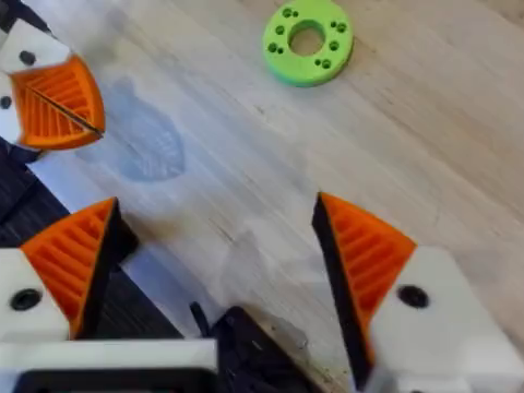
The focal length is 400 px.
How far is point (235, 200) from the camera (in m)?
0.433
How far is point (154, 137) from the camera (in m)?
0.461
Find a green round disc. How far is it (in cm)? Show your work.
Location: (309, 70)
Opposite edges: (262, 43), (352, 43)
Span in pixels = 352 − 262 = 90 px
Real span ≈ 8.8 cm
Depth = focal length × real span ÷ span in pixels = 400 × 8.8 ÷ 90 = 39.1 cm
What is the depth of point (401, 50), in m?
0.399
